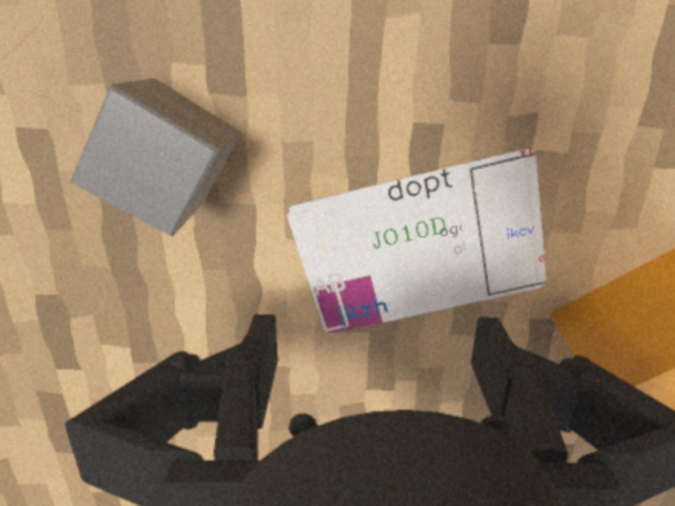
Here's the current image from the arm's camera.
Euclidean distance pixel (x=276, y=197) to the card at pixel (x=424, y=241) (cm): 5.4
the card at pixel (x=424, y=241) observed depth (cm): 15.8
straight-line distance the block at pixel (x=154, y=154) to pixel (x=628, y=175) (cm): 15.0
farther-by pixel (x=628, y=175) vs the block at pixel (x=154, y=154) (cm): 3.0
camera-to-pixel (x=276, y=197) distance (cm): 15.3
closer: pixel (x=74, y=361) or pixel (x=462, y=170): pixel (x=462, y=170)
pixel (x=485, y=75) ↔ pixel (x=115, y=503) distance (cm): 24.5
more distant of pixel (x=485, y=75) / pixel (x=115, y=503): pixel (x=115, y=503)
